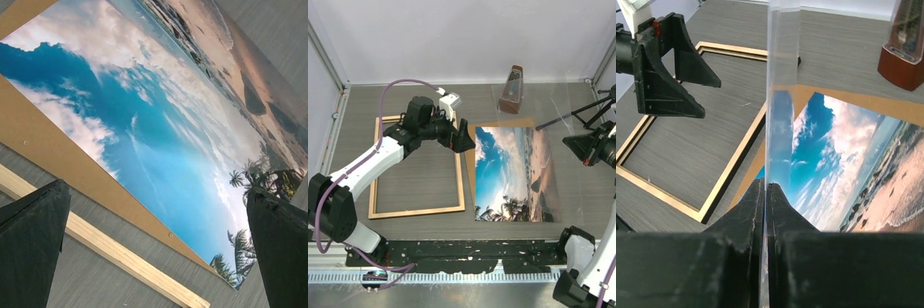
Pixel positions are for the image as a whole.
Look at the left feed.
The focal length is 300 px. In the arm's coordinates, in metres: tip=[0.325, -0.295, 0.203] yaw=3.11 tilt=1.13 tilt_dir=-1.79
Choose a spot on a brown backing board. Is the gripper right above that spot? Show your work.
Brown backing board: pixel (12, 121)
Where the gripper would land: (96, 208)
Offset right in the picture ≈ -0.091 m
Offset up in the picture ≈ 0.085 m
Picture right, in the arm's axes = (cos(yaw), sin(yaw)) = (cos(3.11), sin(3.11)) = (-1.000, 0.032)
Picture up, in the arm's axes = (-sin(yaw), cos(yaw)) = (-0.032, -1.000)
Move = offset right × picture right + offset up × picture up = -0.091 × (-1.000, 0.032) + 0.085 × (-0.032, -1.000) = (0.088, -0.088) m
New position = tip + move = (0.325, -0.295) + (0.088, -0.088) = (0.413, -0.383) m
Distance to move = √(0.088² + (-0.088)²) = 0.124 m
Lined up (within 0.02 m)? 0.124 ≥ 0.02, so no
